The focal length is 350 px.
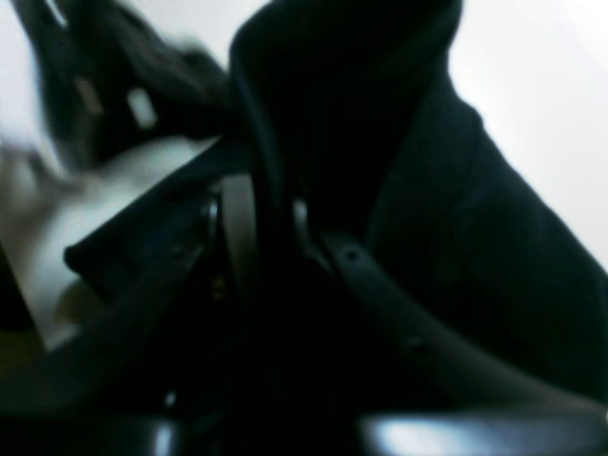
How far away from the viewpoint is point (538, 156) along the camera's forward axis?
0.744ft

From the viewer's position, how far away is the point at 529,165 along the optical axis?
22.4cm

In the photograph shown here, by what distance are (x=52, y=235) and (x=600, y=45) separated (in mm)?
382

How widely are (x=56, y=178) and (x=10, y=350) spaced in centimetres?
94.8

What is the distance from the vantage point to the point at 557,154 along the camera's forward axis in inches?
8.96

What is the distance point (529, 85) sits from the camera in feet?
0.81

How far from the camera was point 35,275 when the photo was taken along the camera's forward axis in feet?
0.60

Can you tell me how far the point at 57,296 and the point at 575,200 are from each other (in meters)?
0.30

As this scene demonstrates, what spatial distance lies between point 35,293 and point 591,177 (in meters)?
0.33

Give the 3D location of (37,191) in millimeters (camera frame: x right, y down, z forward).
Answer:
(-164, -23, 197)

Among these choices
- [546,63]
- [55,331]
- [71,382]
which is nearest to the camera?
[71,382]

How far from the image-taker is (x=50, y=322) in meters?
0.17

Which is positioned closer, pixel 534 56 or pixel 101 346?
pixel 101 346

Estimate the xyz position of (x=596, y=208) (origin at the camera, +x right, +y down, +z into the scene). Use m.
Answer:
(0.166, -0.011, 0.216)

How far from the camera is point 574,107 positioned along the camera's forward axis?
24.1cm

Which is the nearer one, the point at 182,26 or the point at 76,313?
the point at 76,313

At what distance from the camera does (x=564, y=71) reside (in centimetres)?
25.1

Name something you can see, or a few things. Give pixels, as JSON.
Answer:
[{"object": "t-shirt", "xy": [430, 209]}]
